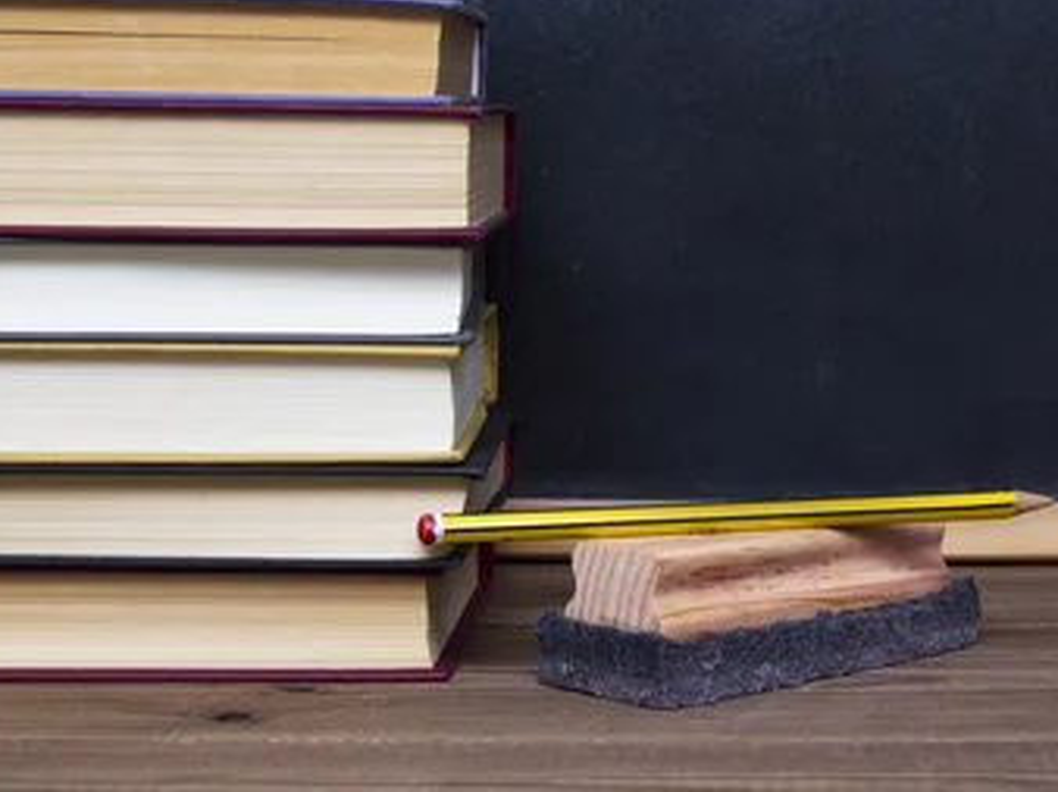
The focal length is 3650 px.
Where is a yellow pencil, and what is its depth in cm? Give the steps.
Location: (721, 514)
Opposite edges: (421, 527), (1047, 502)
Size in pixels = sqrt((1047 - 421)^2 + (527 - 502)^2) = 626 px
Physical size: about 16.9 cm
Distance = focal length * physical size / size in pixels = 3650 * 16.9 / 626 = 98.5 cm
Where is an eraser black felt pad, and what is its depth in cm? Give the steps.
Location: (752, 649)
Opposite edges: (536, 674), (978, 624)
Size in pixels = sqrt((978 - 536)^2 + (674 - 624)^2) = 445 px
Physical size: about 11.8 cm
Distance = focal length * physical size / size in pixels = 3650 * 11.8 / 445 = 96.8 cm
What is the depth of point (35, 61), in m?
0.958
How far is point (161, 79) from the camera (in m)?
0.962
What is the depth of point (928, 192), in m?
1.168
